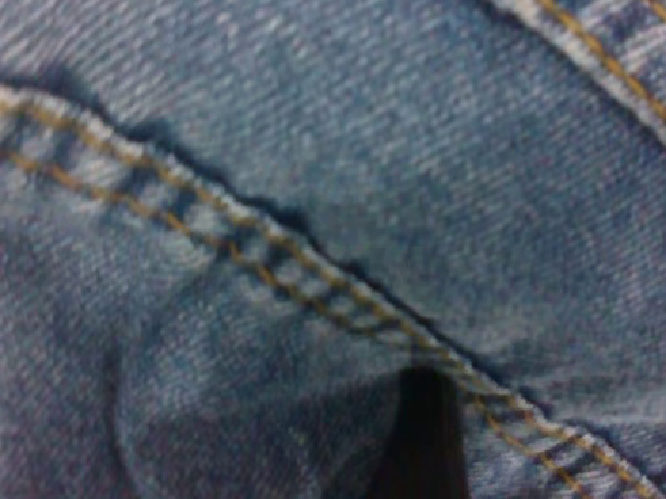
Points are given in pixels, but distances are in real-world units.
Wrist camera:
Any idea how far the spot at pixel (x=225, y=345) is from the spot at pixel (x=573, y=280)?
Answer:
0.044 m
Any idea how far the spot at pixel (x=267, y=103) is from the spot at pixel (x=570, y=210)?
Answer:
0.038 m
Any idea how far the spot at pixel (x=661, y=263) is from the spot at pixel (x=324, y=341)?
Answer:
0.044 m
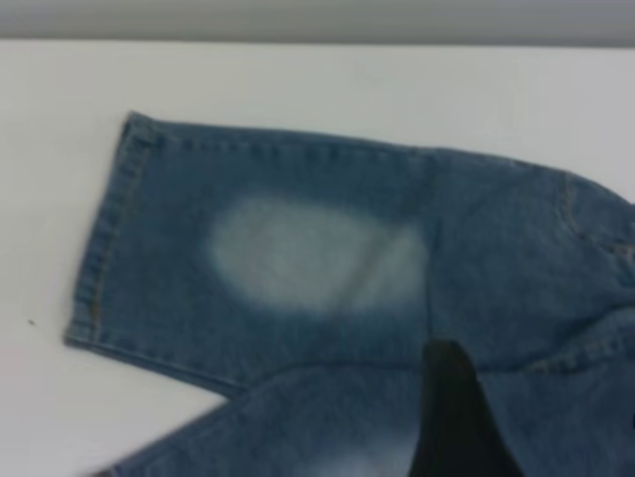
Any idea how far the spot at pixel (x=390, y=120) is from the spot at pixel (x=261, y=27)?
Answer:
0.180 m
Any idea how far the spot at pixel (x=294, y=77) is from the spot at pixel (x=507, y=76)?
Answer:
0.182 m
Any idea how far the spot at pixel (x=12, y=402) is from the spot at pixel (x=459, y=424)?
Answer:
0.327 m
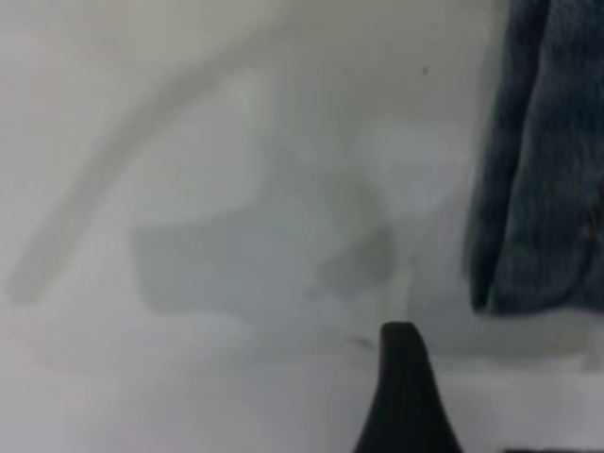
Any idea how far the spot at pixel (x=315, y=368) is from the spot at pixel (x=554, y=40)?
Answer:
0.079 m
Any idea how far the spot at pixel (x=101, y=235) is from the spot at pixel (x=425, y=222)?
Answer:
0.062 m
Any idea how far the spot at pixel (x=208, y=147) is from the spot at pixel (x=346, y=377)?
Answer:
0.059 m
